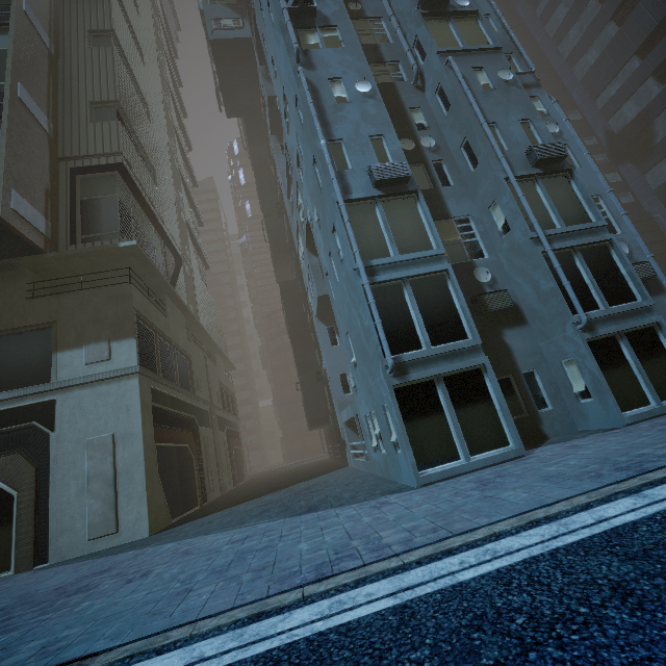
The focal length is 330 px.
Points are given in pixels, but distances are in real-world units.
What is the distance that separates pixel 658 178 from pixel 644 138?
3263mm

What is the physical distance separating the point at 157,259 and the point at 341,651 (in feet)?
76.0

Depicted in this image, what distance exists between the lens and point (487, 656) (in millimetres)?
2244

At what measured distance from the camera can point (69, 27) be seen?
19.9 m

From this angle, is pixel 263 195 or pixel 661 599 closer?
pixel 661 599

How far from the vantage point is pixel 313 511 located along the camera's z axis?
8531 mm

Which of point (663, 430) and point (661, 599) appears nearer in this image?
point (661, 599)

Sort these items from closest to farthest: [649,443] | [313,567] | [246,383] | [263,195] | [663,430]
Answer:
[313,567] → [649,443] → [663,430] → [263,195] → [246,383]

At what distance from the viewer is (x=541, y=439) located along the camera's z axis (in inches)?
403

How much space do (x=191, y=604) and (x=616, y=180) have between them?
3654 centimetres

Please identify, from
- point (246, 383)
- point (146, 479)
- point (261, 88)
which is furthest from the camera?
point (246, 383)

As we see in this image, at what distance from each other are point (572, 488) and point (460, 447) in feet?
11.6

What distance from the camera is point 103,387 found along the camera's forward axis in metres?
13.3

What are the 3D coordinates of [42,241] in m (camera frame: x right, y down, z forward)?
(-12.39, -3.88, 14.18)

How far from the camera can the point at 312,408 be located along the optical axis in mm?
24625

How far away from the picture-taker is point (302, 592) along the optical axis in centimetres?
396

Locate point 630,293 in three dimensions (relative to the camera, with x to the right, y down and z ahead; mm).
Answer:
(9535, -1252, 10688)

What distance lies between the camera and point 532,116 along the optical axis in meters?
12.8

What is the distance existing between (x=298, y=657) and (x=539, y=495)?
13.7 feet

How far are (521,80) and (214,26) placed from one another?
22.0 metres

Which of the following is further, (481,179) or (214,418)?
(214,418)

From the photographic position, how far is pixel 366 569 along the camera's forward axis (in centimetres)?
411

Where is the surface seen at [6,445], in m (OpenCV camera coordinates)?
(-12.07, 4.18, 12.32)
